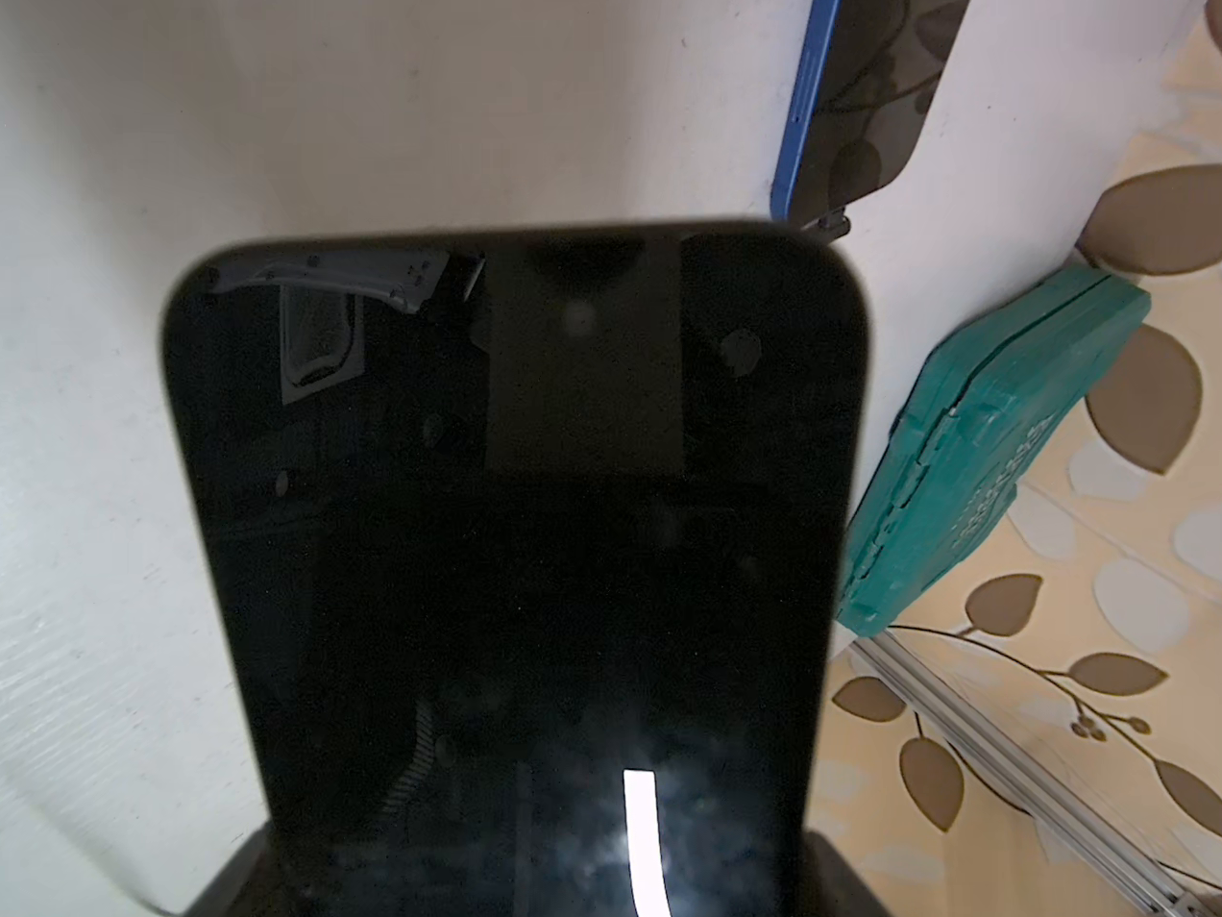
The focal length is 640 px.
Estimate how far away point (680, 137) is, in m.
0.18
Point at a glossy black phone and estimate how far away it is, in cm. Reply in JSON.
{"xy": [520, 442], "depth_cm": 7.1}
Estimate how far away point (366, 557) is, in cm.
7.5
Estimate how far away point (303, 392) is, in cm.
7.0
